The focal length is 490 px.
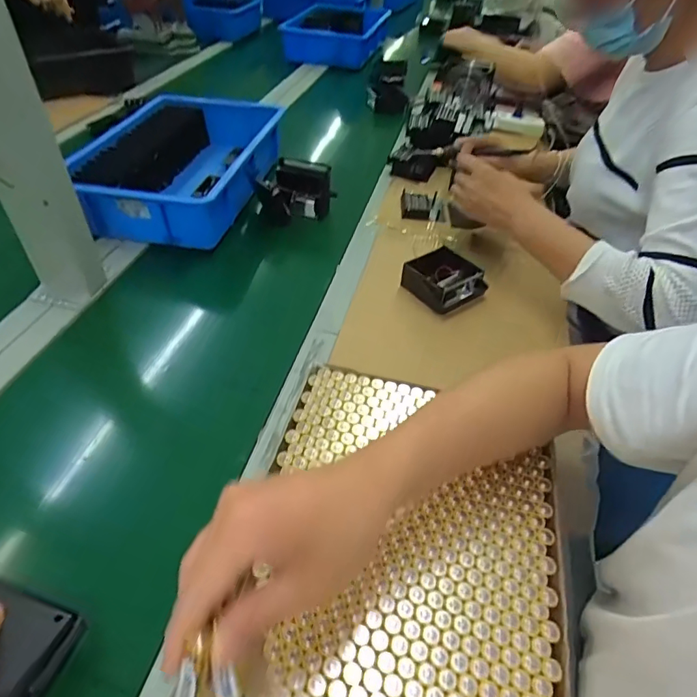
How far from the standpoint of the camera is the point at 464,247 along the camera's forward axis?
82.9 centimetres

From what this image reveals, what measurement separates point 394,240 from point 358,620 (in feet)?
2.04

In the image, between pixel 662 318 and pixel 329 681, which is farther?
pixel 662 318

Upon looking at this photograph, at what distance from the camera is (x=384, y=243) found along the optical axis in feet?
2.75

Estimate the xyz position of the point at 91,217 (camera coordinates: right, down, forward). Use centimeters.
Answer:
(-39.5, -20.2, 74.8)

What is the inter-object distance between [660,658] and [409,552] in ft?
0.59

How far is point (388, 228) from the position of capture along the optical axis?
0.83 m

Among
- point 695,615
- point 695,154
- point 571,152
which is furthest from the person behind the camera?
point 571,152

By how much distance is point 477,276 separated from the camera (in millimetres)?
692

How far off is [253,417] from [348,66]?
1.19m

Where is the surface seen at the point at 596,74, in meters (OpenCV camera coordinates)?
(0.630, -0.696, 1.237)

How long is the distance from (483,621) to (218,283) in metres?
0.70

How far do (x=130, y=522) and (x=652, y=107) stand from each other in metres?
1.06

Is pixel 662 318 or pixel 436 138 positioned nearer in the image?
pixel 662 318

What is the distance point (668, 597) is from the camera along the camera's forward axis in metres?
0.26

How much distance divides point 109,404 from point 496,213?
706 millimetres

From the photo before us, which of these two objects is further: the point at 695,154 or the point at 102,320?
the point at 102,320

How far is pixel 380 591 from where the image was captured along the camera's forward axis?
0.37m

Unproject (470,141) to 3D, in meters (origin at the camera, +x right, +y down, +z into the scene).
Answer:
(0.211, -0.359, 0.842)

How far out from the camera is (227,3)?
5.612 feet

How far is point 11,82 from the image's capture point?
50.1 centimetres

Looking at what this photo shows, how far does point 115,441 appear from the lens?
878mm

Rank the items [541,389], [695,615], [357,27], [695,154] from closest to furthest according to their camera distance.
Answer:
[695,615] < [541,389] < [695,154] < [357,27]
